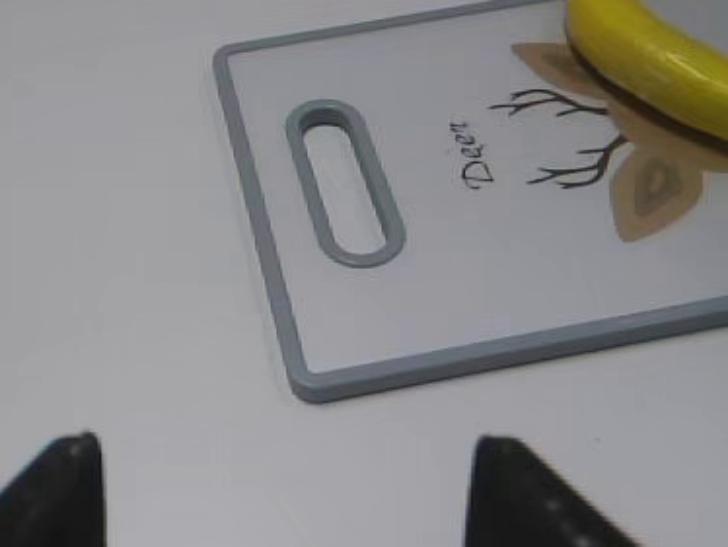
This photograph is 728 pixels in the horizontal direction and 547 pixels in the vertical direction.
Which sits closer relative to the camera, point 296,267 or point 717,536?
point 717,536

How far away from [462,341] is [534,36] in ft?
0.674

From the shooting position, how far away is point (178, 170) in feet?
1.526

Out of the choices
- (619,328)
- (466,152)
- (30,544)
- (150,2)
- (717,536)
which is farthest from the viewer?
(150,2)

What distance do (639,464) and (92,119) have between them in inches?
12.13

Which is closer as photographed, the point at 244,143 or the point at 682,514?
the point at 682,514

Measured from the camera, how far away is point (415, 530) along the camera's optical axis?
356 millimetres

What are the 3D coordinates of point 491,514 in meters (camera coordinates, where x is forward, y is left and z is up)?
(0.109, -0.014, -0.027)

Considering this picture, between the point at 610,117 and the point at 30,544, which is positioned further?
the point at 610,117

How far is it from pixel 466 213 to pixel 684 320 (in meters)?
0.102

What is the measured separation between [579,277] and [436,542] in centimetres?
13.5

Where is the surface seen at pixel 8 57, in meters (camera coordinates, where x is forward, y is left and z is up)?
(0.516, 0.198, 0.121)

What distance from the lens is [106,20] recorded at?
537mm

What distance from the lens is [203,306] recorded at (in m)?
0.415

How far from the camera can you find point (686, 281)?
424mm

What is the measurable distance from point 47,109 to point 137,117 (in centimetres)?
4.9

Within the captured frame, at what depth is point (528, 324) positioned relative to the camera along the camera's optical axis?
1.337 feet

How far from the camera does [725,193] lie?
1.494 ft

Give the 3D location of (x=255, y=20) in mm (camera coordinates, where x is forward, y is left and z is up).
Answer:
(540, 62, 145)

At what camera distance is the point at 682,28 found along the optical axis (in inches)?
20.87

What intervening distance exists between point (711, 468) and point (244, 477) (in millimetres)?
176

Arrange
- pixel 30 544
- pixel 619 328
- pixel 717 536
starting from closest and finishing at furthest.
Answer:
pixel 30 544
pixel 717 536
pixel 619 328

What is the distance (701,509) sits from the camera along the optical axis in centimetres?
36.7
